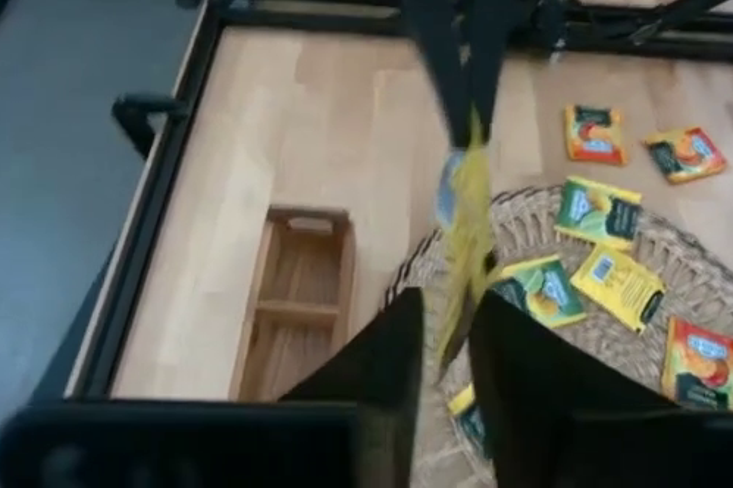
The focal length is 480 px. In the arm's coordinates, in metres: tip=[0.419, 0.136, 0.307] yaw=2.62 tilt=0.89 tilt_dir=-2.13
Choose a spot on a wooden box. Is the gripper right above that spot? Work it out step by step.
Wooden box: pixel (301, 305)
Where the gripper would land: (386, 454)
Offset right in the picture ≈ -0.076 m
Offset up in the picture ≈ 0.119 m
Picture right, in the arm's axes = (cos(yaw), sin(yaw)) = (cos(2.62), sin(2.62)) = (-0.867, 0.498)
Picture up, in the arm's axes = (-sin(yaw), cos(yaw)) = (-0.498, -0.867)
Move = offset right × picture right + offset up × picture up = -0.076 × (-0.867, 0.498) + 0.119 × (-0.498, -0.867) = (0.007, -0.141) m
Target = tip + move = (0.419, 0.136) + (0.007, -0.141) = (0.426, -0.005) m
Distance to move = √(0.007² + (-0.141)²) = 0.141 m
Lined up (within 0.02 m)? 0.141 ≥ 0.02, so no
